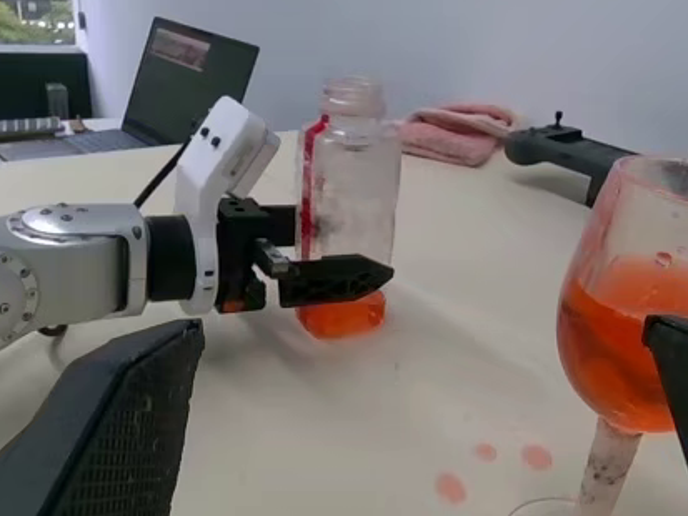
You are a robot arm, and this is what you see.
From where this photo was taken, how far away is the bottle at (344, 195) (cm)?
I'd say 39.4cm.
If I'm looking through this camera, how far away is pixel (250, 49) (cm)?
I'd estimate 106.1cm.
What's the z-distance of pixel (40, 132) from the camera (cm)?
The depth is 115.8cm.
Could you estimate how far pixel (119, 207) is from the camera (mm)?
The camera is 371mm from pixel (119, 207).
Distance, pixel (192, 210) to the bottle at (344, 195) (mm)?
The distance is about 89mm.
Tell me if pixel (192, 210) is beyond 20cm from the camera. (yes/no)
Yes
